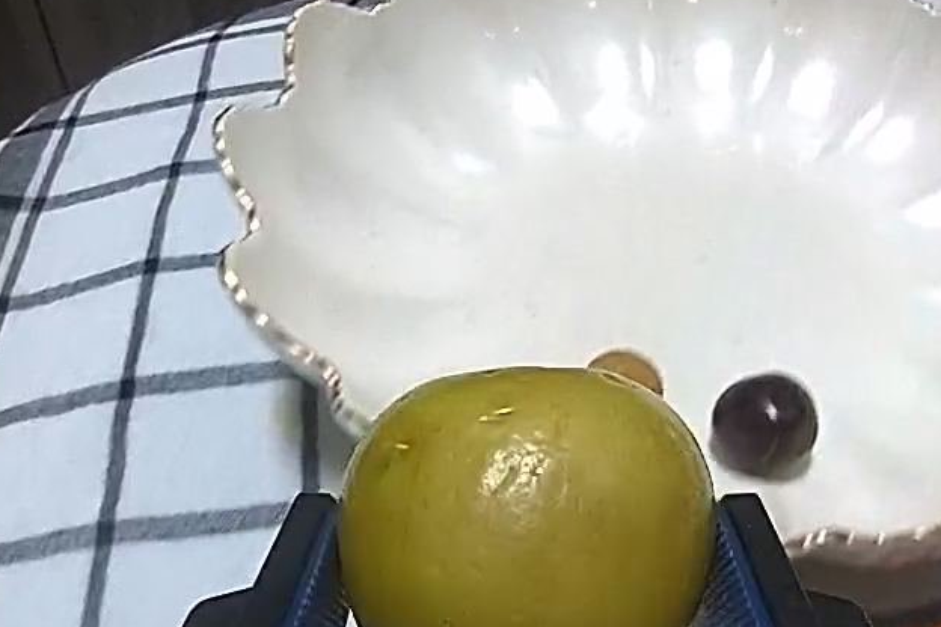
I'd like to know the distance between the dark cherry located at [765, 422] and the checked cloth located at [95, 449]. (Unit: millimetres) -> Around 191mm.
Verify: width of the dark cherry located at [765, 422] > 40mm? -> No.
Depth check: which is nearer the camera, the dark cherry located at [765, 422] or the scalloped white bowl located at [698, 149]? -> The dark cherry, I think.
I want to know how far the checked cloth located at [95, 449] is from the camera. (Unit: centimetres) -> Somewhere near 25.3cm.
